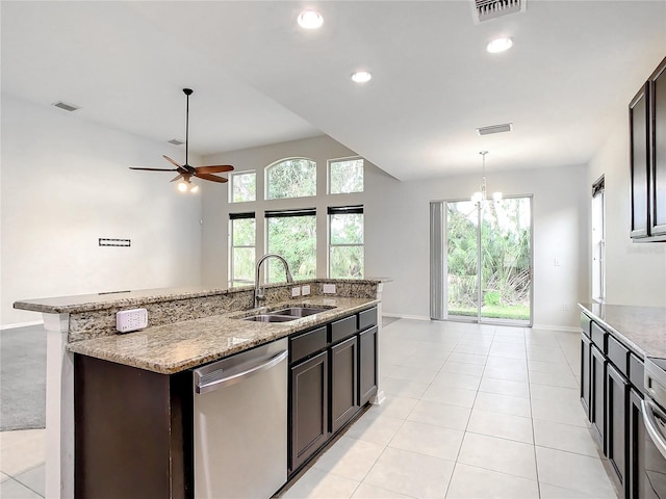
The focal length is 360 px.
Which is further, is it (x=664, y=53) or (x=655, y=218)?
(x=664, y=53)

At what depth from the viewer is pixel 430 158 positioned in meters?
5.36

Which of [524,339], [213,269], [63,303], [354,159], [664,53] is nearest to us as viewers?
[63,303]

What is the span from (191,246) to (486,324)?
6738 millimetres

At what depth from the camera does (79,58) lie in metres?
4.39

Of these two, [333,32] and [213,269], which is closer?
[333,32]

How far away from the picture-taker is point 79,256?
6469 mm

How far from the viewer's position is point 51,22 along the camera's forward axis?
371 centimetres

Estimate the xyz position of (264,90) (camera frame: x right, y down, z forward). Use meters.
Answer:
(-0.58, -1.36, 3.09)

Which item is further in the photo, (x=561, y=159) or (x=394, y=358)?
(x=561, y=159)

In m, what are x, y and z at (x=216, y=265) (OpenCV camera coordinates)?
(-2.84, 0.39, 8.85)

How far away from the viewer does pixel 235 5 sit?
6.69 ft

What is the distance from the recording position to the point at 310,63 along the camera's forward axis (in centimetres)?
267

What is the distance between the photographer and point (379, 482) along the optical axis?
2.03 m

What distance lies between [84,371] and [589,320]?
294cm

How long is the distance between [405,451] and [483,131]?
343cm

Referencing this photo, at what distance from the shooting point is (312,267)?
309 inches

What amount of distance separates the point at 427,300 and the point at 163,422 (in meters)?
6.05

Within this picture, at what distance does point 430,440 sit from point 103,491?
194 centimetres

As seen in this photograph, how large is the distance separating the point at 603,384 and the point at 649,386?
0.82 m

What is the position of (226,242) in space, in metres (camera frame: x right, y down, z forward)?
(-2.57, -0.16, 8.73)

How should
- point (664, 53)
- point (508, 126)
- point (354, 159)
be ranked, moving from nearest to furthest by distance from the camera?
point (664, 53) → point (508, 126) → point (354, 159)

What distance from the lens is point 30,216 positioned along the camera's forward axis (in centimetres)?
583
